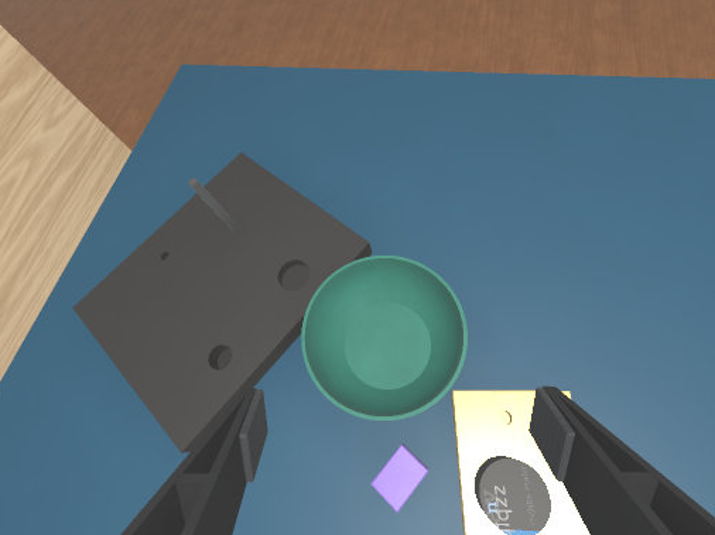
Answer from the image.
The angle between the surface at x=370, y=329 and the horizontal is 0 degrees.
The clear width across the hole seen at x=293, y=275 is 2 centimetres.
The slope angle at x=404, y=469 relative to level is 0 degrees.
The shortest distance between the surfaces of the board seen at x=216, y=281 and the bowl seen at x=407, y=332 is 1 centimetre.
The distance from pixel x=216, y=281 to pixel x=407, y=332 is 14 centimetres.
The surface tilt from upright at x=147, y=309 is 90 degrees.
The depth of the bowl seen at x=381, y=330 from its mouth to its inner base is 4 centimetres.
